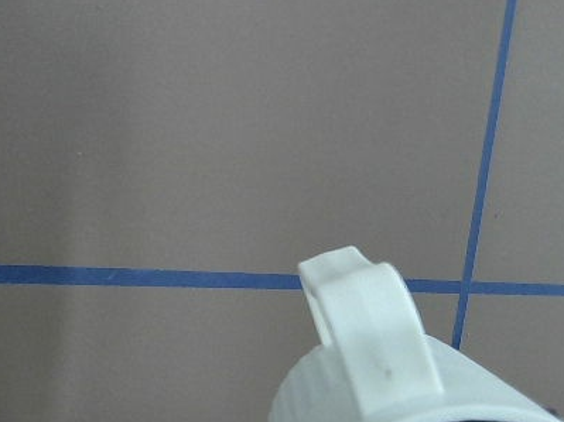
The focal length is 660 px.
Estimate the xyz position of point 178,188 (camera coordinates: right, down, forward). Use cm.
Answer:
(-5.8, -1.3, 36.8)

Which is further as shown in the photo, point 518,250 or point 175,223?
point 518,250

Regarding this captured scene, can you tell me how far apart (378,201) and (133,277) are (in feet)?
0.590

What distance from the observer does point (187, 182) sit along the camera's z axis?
37.0 cm

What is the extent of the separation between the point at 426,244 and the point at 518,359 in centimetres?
15.5

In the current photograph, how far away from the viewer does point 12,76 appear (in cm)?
31.3

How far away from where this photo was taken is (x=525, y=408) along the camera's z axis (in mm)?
154

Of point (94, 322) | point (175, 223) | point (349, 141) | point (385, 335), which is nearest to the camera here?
point (385, 335)

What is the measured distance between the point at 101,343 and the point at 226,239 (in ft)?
0.310

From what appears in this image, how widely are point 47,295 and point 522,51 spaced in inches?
15.39

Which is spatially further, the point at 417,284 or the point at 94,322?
the point at 417,284

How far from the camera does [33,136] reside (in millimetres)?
320

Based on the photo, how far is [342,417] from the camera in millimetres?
149

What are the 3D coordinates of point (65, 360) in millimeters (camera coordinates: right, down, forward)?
(-115, 80, 339)

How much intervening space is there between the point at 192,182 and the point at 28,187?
91 mm

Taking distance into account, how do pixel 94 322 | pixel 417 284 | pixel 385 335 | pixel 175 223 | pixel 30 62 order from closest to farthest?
pixel 385 335, pixel 30 62, pixel 94 322, pixel 175 223, pixel 417 284

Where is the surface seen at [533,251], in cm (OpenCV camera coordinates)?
(20.5, 3.4, 55.3)

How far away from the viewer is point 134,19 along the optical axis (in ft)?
1.131

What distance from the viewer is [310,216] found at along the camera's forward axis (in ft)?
1.383

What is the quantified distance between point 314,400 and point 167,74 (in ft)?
0.777

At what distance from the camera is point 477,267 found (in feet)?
1.691

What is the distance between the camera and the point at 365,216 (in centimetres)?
44.8

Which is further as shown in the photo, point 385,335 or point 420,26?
point 420,26
